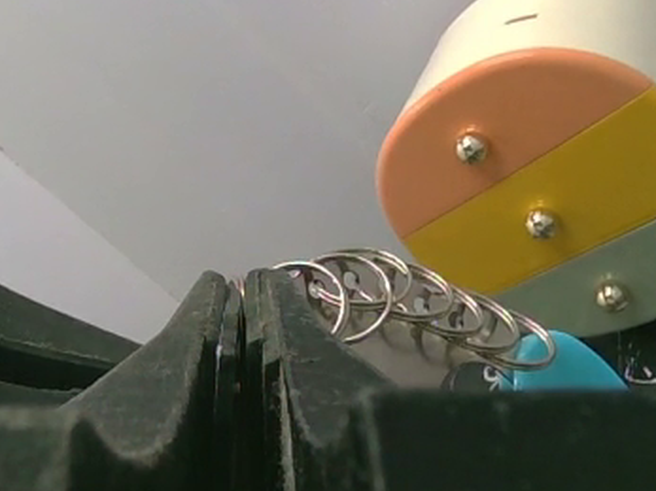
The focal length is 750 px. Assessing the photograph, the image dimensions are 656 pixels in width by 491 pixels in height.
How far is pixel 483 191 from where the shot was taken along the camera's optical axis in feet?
1.747

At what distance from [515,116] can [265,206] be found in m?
0.422

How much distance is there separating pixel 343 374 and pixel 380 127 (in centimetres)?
67.6

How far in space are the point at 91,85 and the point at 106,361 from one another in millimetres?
746

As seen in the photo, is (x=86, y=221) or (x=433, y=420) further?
(x=86, y=221)

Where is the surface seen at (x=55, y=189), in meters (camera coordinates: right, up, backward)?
(-0.359, 0.073, -0.951)

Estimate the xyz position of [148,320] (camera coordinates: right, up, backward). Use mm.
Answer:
(-235, -97, -966)

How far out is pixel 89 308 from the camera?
920 mm

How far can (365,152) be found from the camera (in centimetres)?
77.4

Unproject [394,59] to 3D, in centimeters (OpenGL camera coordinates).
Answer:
(6.2, 17.7, -70.2)

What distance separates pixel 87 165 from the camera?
90.7 centimetres

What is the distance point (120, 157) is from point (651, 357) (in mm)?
609

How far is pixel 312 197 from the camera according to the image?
83.2 cm

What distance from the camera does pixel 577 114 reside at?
474 mm

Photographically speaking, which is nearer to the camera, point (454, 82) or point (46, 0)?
point (454, 82)

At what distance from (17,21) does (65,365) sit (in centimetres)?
77.7

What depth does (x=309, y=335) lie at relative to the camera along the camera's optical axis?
4.12 inches

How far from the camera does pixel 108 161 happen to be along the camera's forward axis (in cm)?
89.3

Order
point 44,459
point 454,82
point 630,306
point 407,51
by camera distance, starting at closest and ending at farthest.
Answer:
point 44,459, point 454,82, point 630,306, point 407,51

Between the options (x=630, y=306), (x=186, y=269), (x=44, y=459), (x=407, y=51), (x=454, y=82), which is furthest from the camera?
(x=186, y=269)

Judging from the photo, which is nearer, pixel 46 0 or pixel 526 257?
pixel 526 257

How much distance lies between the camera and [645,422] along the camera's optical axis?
3.6cm

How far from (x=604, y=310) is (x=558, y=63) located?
19.8 centimetres
